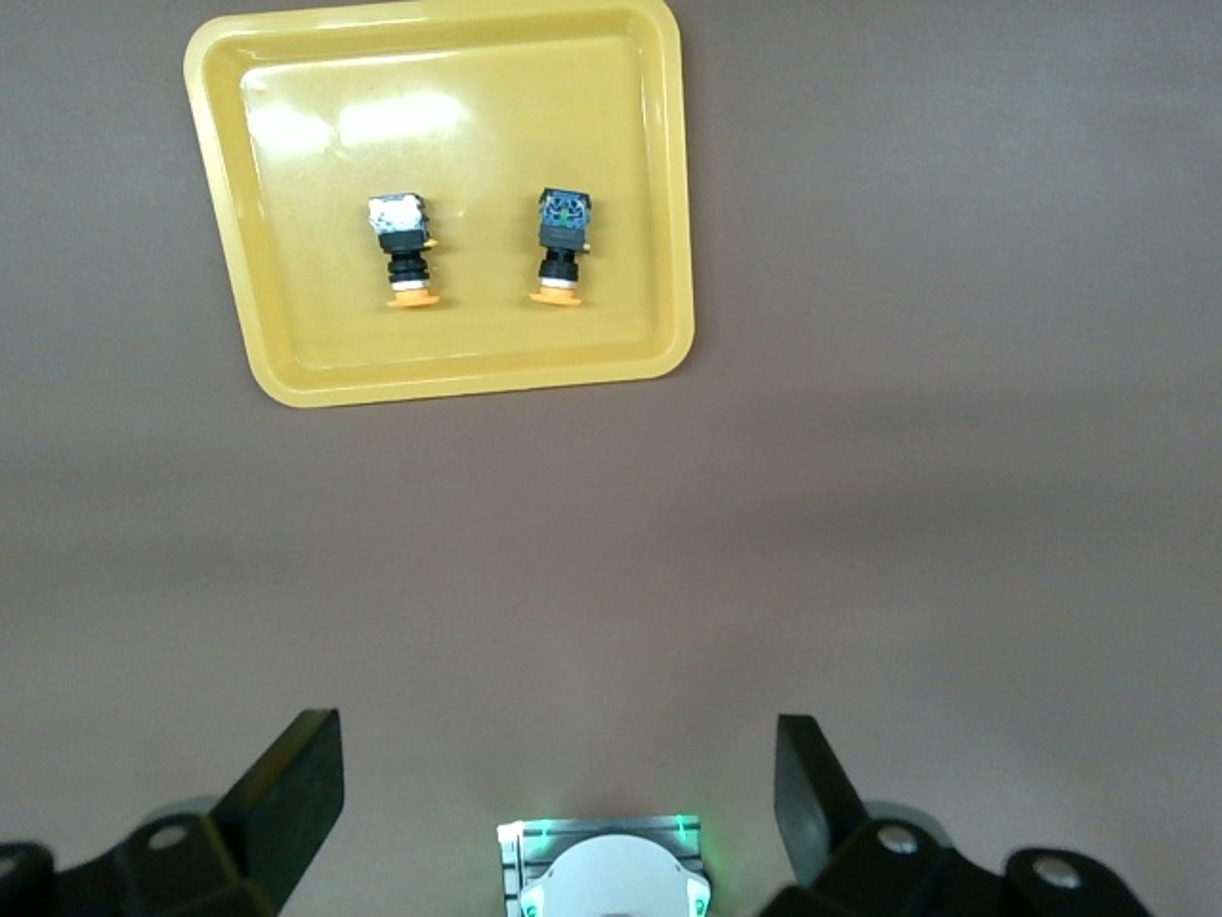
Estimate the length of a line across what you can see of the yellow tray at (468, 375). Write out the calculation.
Physical span ≈ 33.7 cm
Opposite edges: (216, 216), (688, 179)
Apparent span = √((688 − 216)² + (216 − 179)²) = 473 px
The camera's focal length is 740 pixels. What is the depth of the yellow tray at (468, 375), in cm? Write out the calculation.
Distance = focal length × physical span / apparent span = 740 × 33.7 / 473 = 52.7 cm
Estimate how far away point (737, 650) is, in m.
0.663
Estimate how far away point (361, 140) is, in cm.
53.3
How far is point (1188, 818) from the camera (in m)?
0.733
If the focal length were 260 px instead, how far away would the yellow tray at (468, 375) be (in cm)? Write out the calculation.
Distance = focal length × physical span / apparent span = 260 × 33.7 / 473 = 18.5 cm
